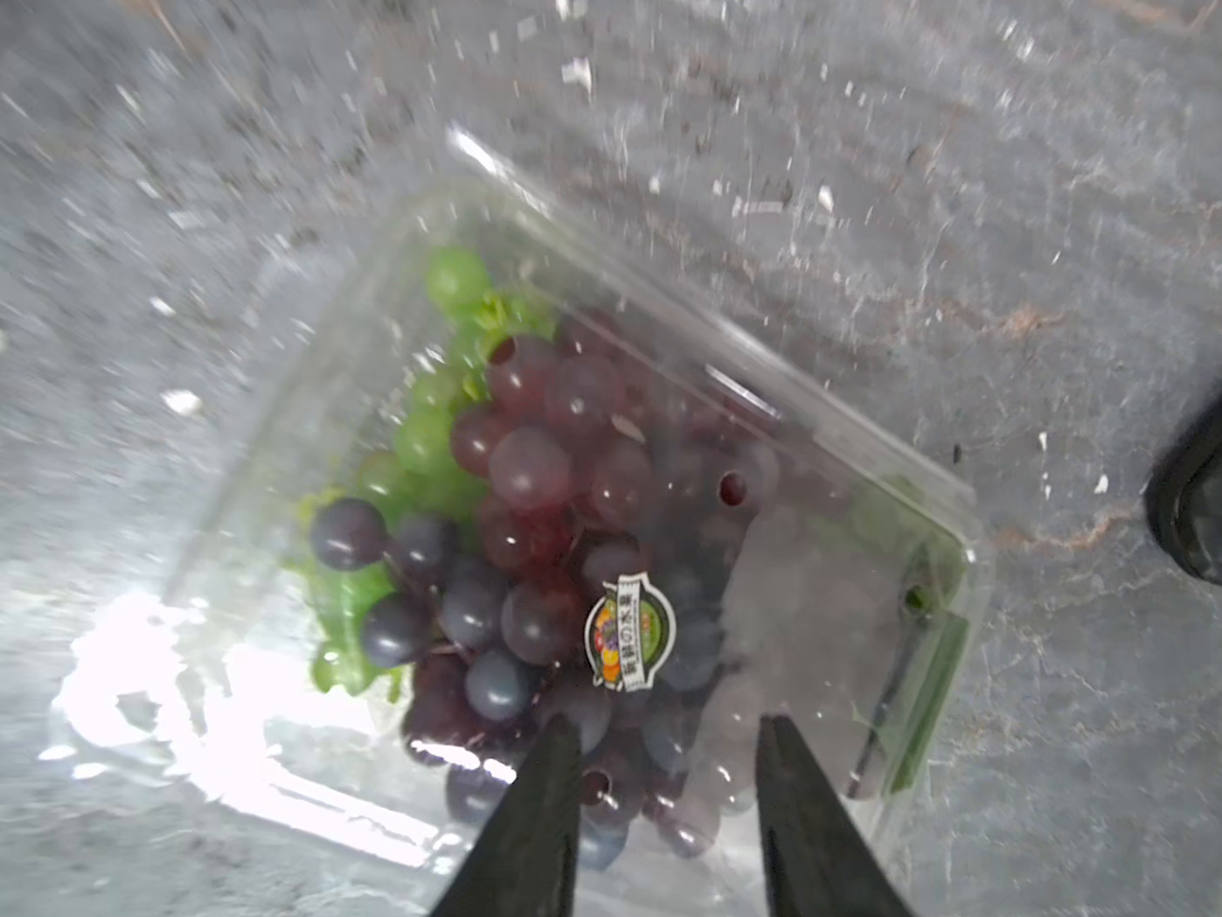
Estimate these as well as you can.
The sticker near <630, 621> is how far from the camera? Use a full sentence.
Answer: From where the picture was taken, the sticker near <630, 621> is about 14.1 cm away.
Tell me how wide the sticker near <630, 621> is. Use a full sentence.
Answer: To grasp the sticker near <630, 621>, the gripper must open about 2.2 cm.
